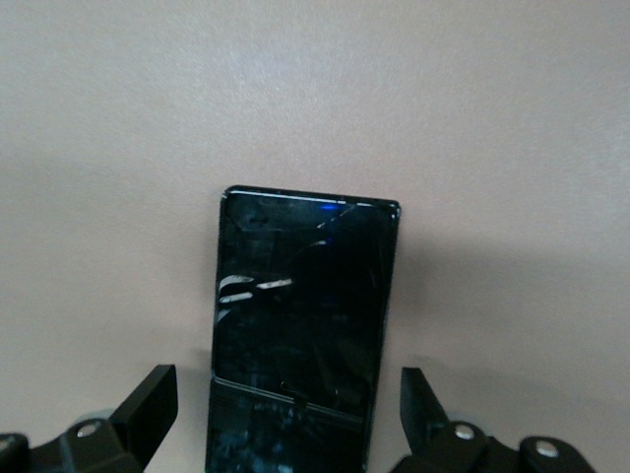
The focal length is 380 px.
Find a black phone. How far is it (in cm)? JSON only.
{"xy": [305, 266], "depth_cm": 14.9}
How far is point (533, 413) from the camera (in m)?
0.168
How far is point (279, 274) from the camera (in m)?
0.150
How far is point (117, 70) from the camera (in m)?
0.154
